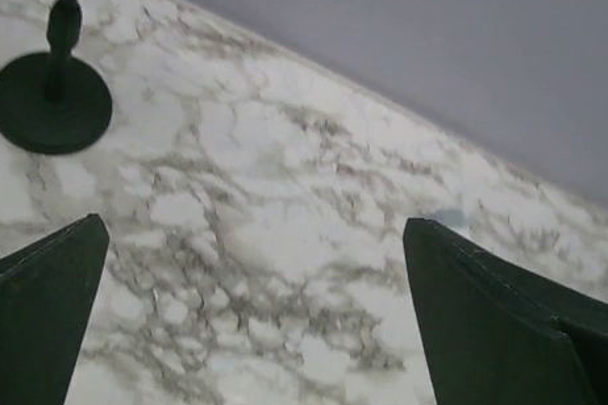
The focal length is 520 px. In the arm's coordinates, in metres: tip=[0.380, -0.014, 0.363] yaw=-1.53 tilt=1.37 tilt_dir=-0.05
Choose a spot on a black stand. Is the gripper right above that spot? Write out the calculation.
Black stand: at (49, 103)
Going straight down, the gripper lands at: (96, 362)
Error right in the picture: about -0.081 m
Error up in the picture: about 0.225 m
Picture right, in the arm's axes = (cos(yaw), sin(yaw)) = (cos(-1.53), sin(-1.53)) = (0.041, -0.999)
Picture up, in the arm's axes = (-sin(yaw), cos(yaw)) = (0.999, 0.041)
Move = error right * picture right + error up * picture up = -0.081 * (0.041, -0.999) + 0.225 * (0.999, 0.041) = (0.221, 0.090) m
New position = tip + move = (0.380, -0.014) + (0.221, 0.090) = (0.601, 0.076) m
Distance to move = sqrt(0.221^2 + 0.090^2) = 0.239 m
Lined up (within 0.02 m)? 0.239 >= 0.02, so no
